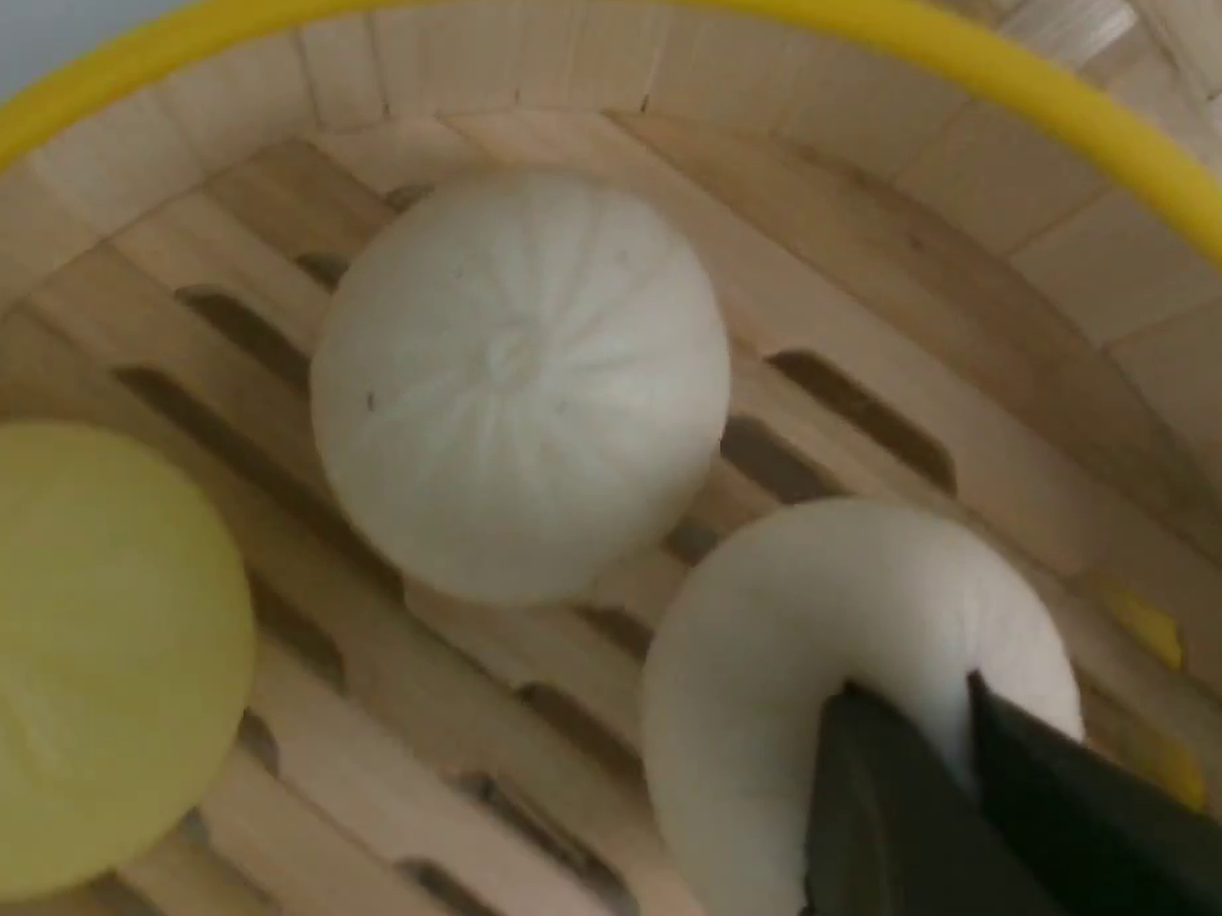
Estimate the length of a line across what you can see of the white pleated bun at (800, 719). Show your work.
Physical span ≈ 4.4 cm
Endpoints: (662, 830), (1003, 559)
Span in the image = √((1003 − 662)² + (830 − 559)²) = 436 px
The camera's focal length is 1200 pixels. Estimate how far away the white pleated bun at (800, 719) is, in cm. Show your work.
Depth = focal length × physical span ÷ span in the image = 1200 × 4.4 ÷ 436 = 12.1 cm
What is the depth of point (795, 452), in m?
0.17
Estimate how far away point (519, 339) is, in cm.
13.4
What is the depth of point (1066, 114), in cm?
13.4
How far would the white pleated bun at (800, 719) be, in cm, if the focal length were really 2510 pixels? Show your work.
Depth = focal length × physical span ÷ span in the image = 2510 × 4.4 ÷ 436 = 25.3 cm
